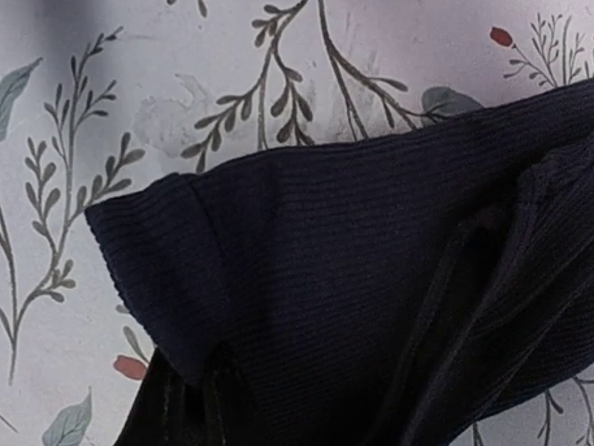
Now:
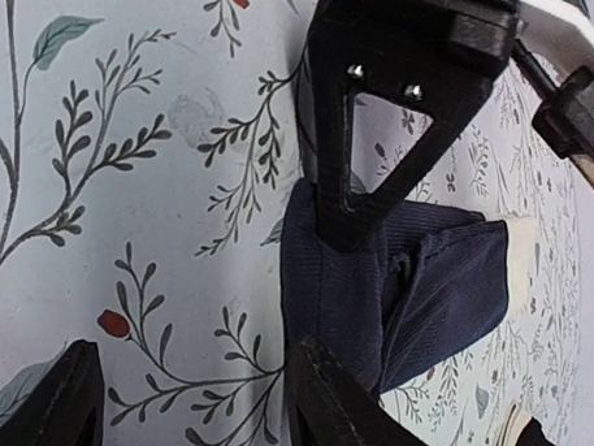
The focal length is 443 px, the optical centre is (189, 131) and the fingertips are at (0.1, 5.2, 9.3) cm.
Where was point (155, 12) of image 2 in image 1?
[93, 16]
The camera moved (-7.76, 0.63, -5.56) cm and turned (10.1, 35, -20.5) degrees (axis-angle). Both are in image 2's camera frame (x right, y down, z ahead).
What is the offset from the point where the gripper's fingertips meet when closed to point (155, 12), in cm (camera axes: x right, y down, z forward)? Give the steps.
Same point in image 1: (93, 16)
Lens distortion: small
With the camera's turn undone = (93, 16) rotated by (-10.1, -35, 20.5) degrees = (-208, -23)
Parallax in x = -208 - 155 = -363 px
Pixels from centre = -208 - 189 = -397 px
Depth = (focal length × move right - pixels from centre × move ahead) / parallax = (443 × (-7.76) - (-397) × (-5.56)) / (-363) = (-3437.68 - 2207.32) / (-363) = -5645 / (-363) = 15.6 cm
Right of the camera = (x - centre x) × depth / focal length = (155 - 189) × 15.6 / 443 = -1.2 cm
Down from the camera = (y - centre y) × depth / focal length = (12 - 131) × 15.6 / 443 = -4.2 cm
Offset = (right, down, depth) - fingertips = (-1.2, -4.2, 15.6) - (0.1, 5.2, 9.3) = (-1.3, -9.4, 6.3) cm
If I closed now, would that point be between the fingertips? no
